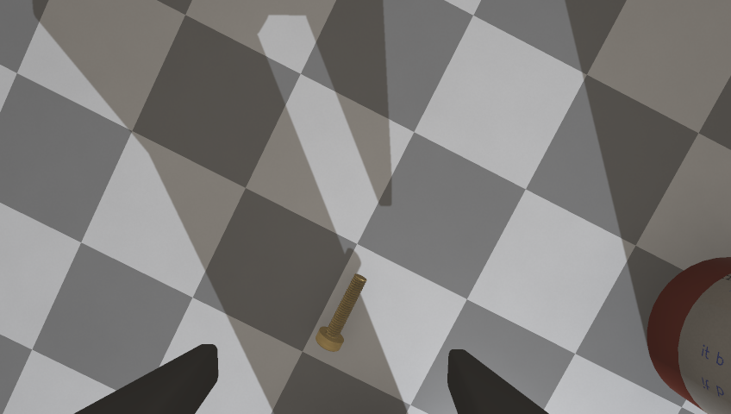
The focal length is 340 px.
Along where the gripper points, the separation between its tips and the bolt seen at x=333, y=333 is 0.032m.
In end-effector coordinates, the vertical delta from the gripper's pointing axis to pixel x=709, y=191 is 0.051m up.
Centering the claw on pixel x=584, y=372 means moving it 0.105m to the right and 0.027m down.
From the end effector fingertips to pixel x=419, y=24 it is 0.133m.
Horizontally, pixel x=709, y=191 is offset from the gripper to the right.
